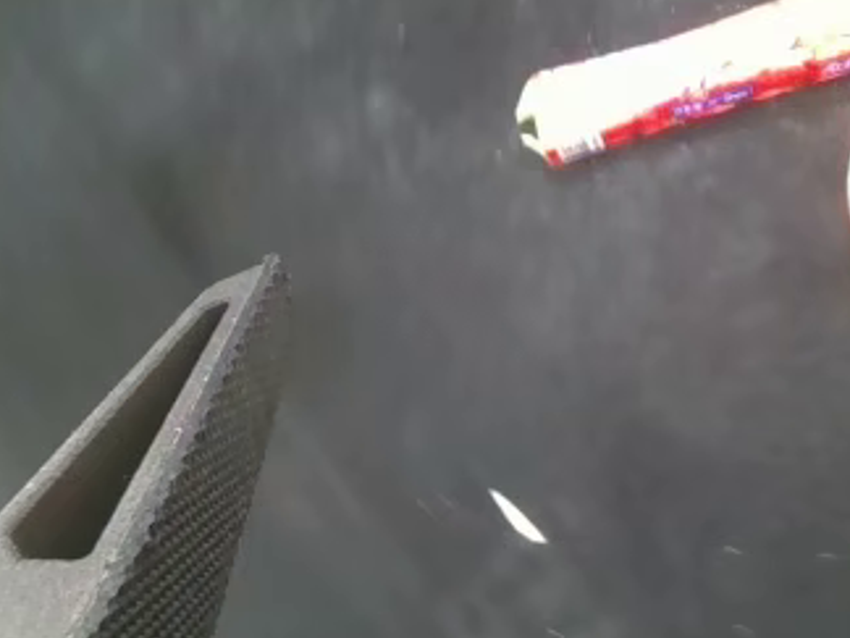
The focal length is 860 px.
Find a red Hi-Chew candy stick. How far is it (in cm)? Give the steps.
Position in the image: (819, 35)
Edge pixels: (700, 28), (726, 108)
Size in the image = √((726 − 700)² + (108 − 28)²) = 84 px
Physical size ≈ 2.9 cm
Depth = focal length × physical size / size in the image = 860 × 2.9 / 84 = 29.7 cm
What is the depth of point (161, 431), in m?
0.091
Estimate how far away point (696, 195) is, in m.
0.306
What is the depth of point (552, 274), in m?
0.316
